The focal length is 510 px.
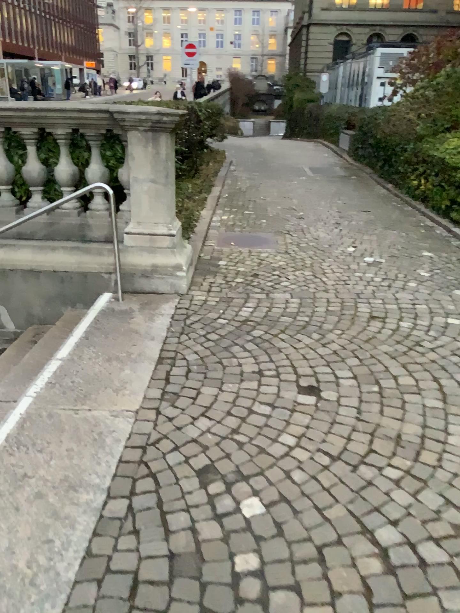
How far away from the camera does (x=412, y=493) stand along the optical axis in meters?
2.09

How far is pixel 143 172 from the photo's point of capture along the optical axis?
159 inches

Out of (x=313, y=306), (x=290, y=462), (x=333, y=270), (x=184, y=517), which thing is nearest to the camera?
(x=184, y=517)

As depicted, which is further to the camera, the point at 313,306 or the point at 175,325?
the point at 313,306

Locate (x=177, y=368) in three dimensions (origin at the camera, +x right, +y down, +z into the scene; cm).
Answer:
(-31, 42, 306)

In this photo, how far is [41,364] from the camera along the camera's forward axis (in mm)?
3352

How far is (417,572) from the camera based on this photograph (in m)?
1.73

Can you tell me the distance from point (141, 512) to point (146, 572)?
28 centimetres

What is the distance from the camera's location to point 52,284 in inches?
167

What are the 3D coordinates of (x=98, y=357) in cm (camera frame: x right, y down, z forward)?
(-82, 36, 319)

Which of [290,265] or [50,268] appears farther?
[290,265]

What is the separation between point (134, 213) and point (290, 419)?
90.8 inches

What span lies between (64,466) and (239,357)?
1.34 m

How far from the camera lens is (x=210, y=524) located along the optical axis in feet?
6.39

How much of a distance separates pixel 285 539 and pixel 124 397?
121 cm

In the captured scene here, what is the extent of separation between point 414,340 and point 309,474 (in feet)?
5.26

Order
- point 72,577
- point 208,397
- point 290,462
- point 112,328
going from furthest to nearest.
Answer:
1. point 112,328
2. point 208,397
3. point 290,462
4. point 72,577

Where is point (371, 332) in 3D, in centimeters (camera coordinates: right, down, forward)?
(100, 23, 356)

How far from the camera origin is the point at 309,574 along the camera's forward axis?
174 cm

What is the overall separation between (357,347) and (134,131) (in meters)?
2.34

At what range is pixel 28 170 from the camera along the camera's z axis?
4.25m

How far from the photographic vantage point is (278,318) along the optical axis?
150 inches

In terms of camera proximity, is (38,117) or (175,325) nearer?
(175,325)
